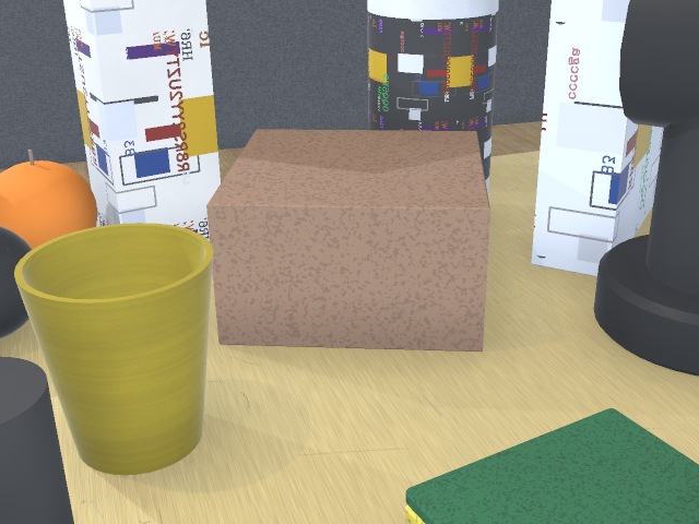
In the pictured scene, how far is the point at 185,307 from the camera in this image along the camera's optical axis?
35.8 centimetres

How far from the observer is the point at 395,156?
1.716 feet

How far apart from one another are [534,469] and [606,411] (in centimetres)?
5.2

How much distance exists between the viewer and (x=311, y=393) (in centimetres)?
44.3

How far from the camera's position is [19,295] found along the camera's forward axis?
0.475 meters

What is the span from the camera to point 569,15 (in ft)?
1.666

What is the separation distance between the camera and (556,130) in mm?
537

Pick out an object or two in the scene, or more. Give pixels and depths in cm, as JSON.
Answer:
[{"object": "cup", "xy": [125, 344], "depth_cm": 34.9}, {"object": "box", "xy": [353, 240], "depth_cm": 45.6}]

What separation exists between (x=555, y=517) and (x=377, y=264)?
0.629 ft

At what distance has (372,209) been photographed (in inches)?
17.62

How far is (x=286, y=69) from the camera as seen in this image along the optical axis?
9.514 ft

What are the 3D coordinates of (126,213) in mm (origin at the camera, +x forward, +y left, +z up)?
(583, 149, 32)

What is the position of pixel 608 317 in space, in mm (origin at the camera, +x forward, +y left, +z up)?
(481, -144, -31)

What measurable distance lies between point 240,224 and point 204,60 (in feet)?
0.544

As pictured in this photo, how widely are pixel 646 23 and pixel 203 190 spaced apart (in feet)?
1.034
